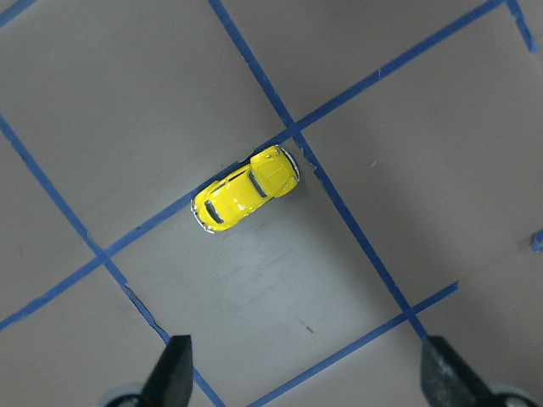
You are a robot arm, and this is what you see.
Determine the displacement, expressed in the gripper frame, that brings the fingertips to the yellow car at (270, 175).
A. left 1.8 centimetres / down 6.0 centimetres / forward 22.4 centimetres
B. left 1.8 centimetres / up 6.0 centimetres / forward 22.4 centimetres
=> B
